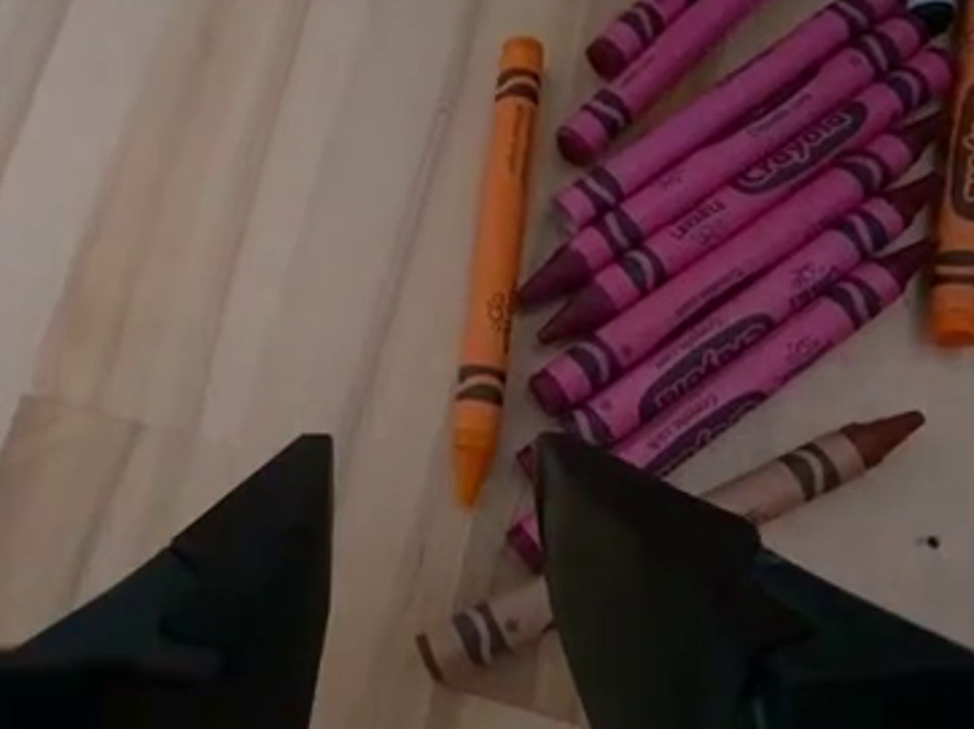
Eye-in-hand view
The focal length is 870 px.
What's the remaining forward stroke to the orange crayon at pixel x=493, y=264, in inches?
2.3 inches

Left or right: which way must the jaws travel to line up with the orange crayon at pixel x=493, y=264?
right

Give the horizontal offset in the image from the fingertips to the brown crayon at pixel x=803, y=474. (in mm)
61 millimetres right

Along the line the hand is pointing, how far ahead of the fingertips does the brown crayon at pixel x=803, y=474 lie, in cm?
2.9 centimetres

